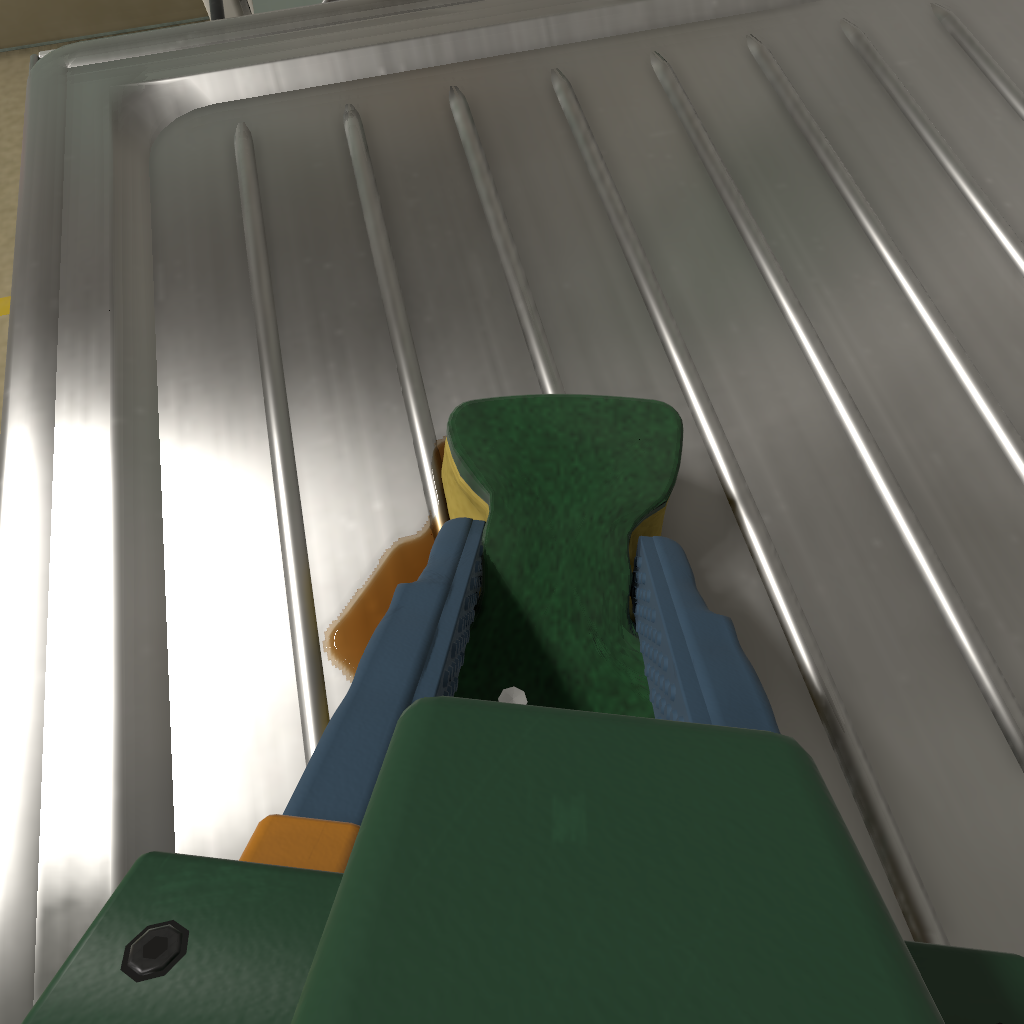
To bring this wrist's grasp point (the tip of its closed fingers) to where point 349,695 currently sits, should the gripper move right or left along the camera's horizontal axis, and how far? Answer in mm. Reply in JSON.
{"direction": "left", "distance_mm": 37}

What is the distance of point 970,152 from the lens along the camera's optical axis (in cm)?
25.6

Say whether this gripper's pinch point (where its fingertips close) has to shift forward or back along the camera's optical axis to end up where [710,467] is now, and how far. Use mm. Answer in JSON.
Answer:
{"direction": "forward", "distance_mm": 34}

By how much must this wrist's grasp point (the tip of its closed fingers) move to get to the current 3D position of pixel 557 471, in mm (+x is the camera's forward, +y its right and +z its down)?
(-5, -1, -22)

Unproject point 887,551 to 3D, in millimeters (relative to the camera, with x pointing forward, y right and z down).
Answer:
(190, 111, 12)

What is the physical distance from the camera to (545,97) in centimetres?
27.1

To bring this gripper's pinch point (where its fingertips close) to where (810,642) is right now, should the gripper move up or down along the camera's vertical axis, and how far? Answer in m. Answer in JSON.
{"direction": "down", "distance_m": 0.024}

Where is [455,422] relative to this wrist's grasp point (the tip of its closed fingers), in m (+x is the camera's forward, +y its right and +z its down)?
(-0.003, -0.027, -0.035)

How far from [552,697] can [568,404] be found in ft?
0.249

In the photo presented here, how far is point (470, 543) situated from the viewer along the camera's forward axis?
0.496 feet

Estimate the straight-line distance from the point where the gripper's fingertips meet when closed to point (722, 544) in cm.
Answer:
5.6

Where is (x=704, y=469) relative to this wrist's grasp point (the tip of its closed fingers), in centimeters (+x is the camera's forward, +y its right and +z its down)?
(3.4, 4.8, -2.5)

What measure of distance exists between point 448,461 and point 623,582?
5.7 centimetres

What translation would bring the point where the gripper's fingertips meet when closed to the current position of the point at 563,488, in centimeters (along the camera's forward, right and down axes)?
(-0.6, 0.1, -1.8)

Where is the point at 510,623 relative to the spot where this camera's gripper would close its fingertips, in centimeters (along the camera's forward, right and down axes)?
(-2.0, -1.3, 1.4)

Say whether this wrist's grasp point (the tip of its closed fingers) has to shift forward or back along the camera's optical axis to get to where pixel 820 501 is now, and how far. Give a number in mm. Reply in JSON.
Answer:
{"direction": "forward", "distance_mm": 29}

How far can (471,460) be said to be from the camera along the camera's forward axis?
160 millimetres

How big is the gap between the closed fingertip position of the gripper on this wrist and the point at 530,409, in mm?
39

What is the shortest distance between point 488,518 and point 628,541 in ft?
0.116

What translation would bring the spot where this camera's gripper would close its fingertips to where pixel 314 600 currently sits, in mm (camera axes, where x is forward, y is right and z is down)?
(18, -69, 14)
